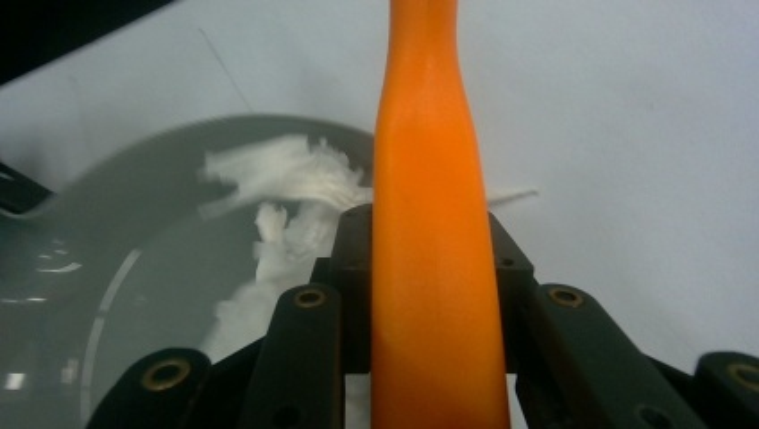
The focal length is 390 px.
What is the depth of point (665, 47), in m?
0.183
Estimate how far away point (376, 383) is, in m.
0.069
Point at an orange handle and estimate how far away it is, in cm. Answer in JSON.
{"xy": [439, 379], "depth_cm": 6.5}
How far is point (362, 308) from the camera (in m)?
0.079
